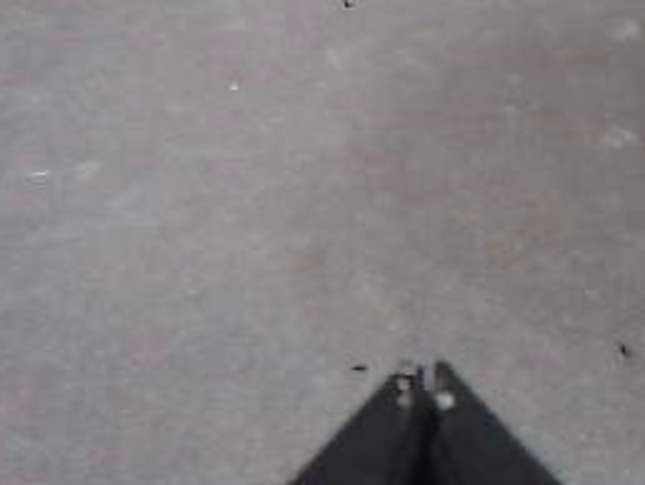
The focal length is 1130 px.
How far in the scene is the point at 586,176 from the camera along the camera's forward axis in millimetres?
370

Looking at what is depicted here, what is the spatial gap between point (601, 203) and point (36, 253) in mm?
181

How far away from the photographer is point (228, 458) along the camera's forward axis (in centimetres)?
29.0

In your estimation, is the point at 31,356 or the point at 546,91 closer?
the point at 31,356

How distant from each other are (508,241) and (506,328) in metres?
0.041

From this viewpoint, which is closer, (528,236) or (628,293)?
(628,293)

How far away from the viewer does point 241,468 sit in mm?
286

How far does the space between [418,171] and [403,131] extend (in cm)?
2.7

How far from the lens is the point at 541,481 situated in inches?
3.97

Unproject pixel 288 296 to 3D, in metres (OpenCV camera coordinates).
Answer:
(-0.010, 0.016, 0.339)

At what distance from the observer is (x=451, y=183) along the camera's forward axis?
1.234 feet

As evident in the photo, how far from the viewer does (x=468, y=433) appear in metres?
0.111

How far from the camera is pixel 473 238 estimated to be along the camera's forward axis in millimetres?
350

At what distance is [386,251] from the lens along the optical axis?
1.151 feet

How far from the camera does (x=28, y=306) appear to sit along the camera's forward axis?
1.154 ft

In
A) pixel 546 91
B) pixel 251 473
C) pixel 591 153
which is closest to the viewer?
pixel 251 473

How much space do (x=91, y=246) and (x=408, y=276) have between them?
106 millimetres

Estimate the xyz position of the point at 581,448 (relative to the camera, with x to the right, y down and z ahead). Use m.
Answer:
(0.063, 0.050, 0.276)

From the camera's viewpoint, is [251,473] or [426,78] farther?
[426,78]

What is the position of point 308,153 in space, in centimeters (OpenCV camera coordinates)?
(-0.5, -3.2, 40.4)

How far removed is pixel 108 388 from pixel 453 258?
0.348ft

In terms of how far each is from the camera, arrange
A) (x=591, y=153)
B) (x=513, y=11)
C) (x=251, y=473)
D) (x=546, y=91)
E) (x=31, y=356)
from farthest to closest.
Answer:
(x=513, y=11)
(x=546, y=91)
(x=591, y=153)
(x=31, y=356)
(x=251, y=473)

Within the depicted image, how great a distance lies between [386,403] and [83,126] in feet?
1.119
